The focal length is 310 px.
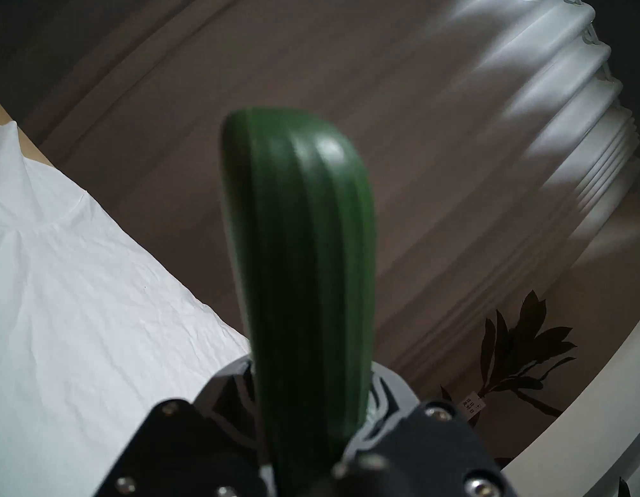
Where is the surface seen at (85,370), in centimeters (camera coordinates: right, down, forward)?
(-17.4, 8.9, 20.2)

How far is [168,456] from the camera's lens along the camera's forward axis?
6.1 centimetres

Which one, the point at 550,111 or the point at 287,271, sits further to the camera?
the point at 550,111

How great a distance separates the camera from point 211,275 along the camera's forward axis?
3.376ft

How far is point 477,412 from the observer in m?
1.143

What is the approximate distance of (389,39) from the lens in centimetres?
98.5

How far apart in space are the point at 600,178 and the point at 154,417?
6.949 feet

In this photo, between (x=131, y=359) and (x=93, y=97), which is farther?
(x=93, y=97)

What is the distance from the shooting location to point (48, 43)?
0.691 metres

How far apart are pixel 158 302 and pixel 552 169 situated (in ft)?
5.449

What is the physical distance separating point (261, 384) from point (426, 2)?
1.342 m

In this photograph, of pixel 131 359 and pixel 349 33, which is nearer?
pixel 131 359

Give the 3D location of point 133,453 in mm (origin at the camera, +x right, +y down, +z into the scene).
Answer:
(-42, 46, 60)

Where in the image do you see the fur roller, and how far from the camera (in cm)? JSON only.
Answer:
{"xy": [302, 278], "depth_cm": 6.0}

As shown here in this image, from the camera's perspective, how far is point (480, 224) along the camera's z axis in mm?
1270

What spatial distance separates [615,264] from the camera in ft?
4.619

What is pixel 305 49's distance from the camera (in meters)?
0.918

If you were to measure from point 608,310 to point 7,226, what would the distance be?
2.013 meters
